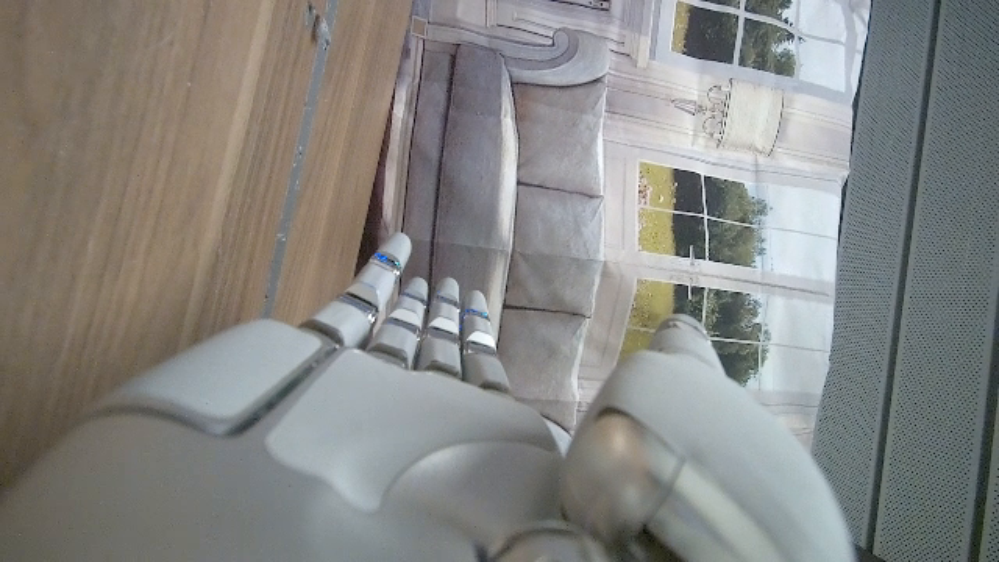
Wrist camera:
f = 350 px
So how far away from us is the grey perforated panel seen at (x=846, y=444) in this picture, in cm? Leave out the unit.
115.3

